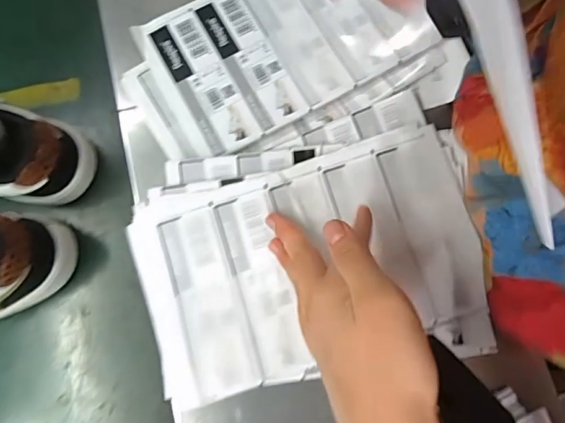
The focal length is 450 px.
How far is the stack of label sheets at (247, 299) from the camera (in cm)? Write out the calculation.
Endpoints: (149, 313), (477, 234)
True span ≈ 24.8 cm
Apparent span = √((477 − 149)² + (313 − 234)²) = 337 px
Distance = focal length × true span ÷ apparent span = 450 × 24.8 ÷ 337 = 33.1 cm
